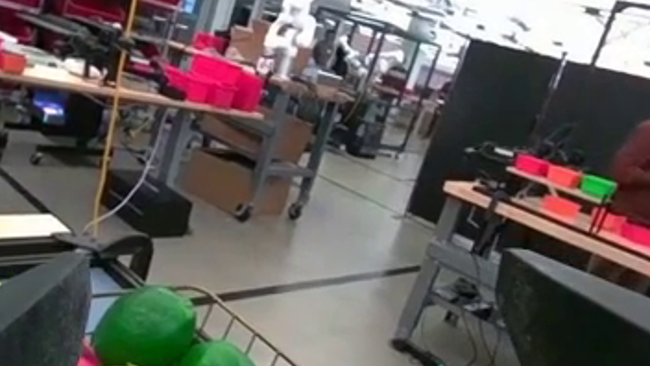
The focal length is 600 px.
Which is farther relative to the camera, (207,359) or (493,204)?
(493,204)

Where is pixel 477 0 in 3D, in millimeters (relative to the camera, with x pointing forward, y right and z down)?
(4749, 1138, -1390)

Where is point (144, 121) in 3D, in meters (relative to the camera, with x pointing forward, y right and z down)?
(4.089, -1.274, -0.437)

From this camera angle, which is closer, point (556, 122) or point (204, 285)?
point (204, 285)

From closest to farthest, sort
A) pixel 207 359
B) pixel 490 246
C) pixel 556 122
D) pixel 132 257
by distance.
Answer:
pixel 207 359, pixel 132 257, pixel 490 246, pixel 556 122

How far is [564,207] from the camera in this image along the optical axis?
2.417 meters

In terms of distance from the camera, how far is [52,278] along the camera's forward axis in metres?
0.087

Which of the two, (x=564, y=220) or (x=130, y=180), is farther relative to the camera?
(x=130, y=180)

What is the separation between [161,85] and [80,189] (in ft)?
2.541

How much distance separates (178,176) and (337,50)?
180.0 cm

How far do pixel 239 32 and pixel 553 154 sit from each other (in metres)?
1.902

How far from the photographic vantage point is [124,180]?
2964mm

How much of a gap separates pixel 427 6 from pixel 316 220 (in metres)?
2.060

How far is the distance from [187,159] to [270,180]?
0.504m

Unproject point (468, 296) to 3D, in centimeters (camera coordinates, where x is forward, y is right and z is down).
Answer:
(283.4, 62.9, 51.0)

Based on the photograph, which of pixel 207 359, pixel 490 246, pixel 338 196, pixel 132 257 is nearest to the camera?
pixel 207 359

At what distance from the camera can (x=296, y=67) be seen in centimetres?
329.1

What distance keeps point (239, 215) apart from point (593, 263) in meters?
1.754

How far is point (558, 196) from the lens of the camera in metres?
2.434

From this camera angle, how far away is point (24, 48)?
94.89 inches

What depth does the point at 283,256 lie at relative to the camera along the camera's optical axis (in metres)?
3.145

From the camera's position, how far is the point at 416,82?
491.5 centimetres

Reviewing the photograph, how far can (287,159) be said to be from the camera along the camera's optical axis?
11.552 ft
